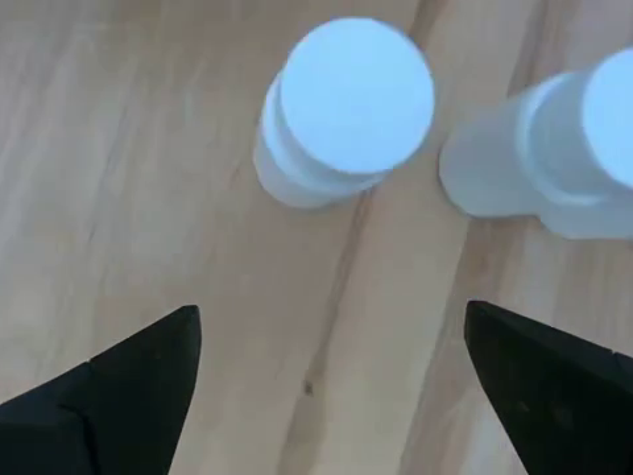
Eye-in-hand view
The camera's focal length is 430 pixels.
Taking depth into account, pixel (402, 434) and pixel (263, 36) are 16.2 centimeters apart.
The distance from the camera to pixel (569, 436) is 7.4 centimeters.
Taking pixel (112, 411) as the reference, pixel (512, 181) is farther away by 7.3 centimeters.
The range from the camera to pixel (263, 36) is 16.0 centimeters.
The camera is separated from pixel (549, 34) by 18.4 centimeters.
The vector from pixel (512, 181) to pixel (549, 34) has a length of 9.1 centimeters.
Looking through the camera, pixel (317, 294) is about 16.2 centimeters away.
